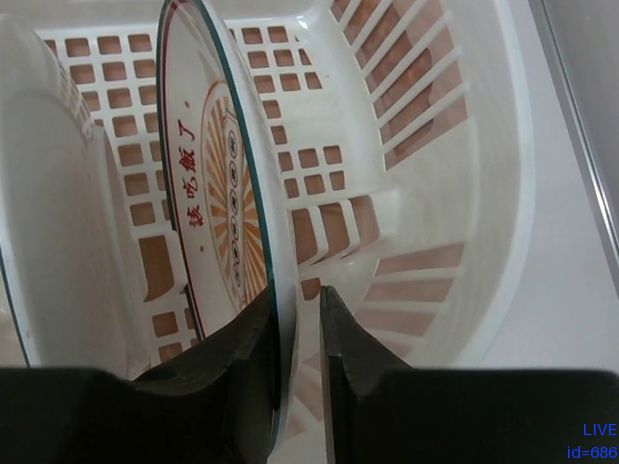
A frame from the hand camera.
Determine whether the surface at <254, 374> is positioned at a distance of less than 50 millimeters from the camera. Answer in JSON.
{"answer": false}
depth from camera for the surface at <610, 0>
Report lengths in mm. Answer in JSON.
{"answer_mm": 449}
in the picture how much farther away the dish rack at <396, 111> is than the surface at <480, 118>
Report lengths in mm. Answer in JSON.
{"answer_mm": 79}
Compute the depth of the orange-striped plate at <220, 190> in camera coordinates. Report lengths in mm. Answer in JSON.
{"answer_mm": 218}
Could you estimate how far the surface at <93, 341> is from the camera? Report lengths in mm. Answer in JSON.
{"answer_mm": 131}
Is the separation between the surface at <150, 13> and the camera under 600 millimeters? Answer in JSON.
{"answer": true}
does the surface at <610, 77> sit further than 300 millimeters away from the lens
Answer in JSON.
{"answer": true}
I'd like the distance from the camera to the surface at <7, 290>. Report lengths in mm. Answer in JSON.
{"answer_mm": 109}
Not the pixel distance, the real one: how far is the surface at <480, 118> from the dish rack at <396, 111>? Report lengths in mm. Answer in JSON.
{"answer_mm": 88}
